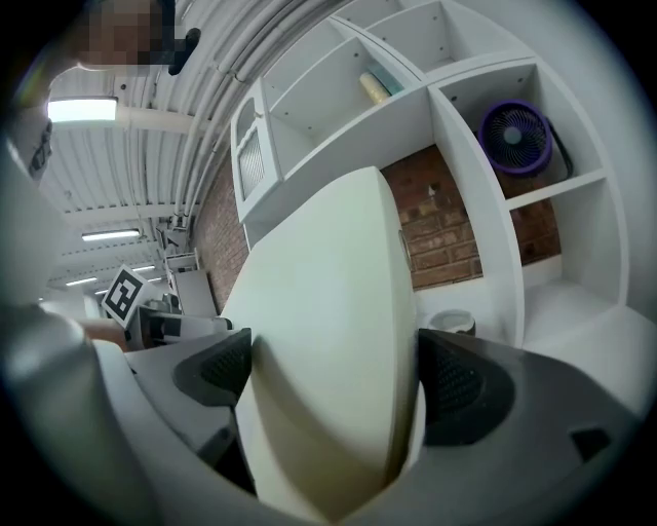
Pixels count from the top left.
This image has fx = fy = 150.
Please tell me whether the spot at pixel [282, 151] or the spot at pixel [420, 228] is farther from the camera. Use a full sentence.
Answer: When the spot at pixel [282, 151] and the spot at pixel [420, 228] are compared by camera distance, the farther is the spot at pixel [420, 228].
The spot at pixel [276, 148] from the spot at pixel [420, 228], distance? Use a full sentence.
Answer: In the real scene, the spot at pixel [276, 148] and the spot at pixel [420, 228] are separated by 55.3cm, point to point.
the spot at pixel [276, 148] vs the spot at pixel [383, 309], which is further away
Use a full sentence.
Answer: For the spot at pixel [276, 148] versus the spot at pixel [383, 309], the deeper object is the spot at pixel [276, 148].
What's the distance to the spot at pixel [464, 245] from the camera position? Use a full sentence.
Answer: The distance from the camera to the spot at pixel [464, 245] is 42.3cm.
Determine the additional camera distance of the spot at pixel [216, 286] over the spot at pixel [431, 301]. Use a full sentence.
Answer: The front-to-back separation from the spot at pixel [431, 301] back to the spot at pixel [216, 286] is 171.0cm.
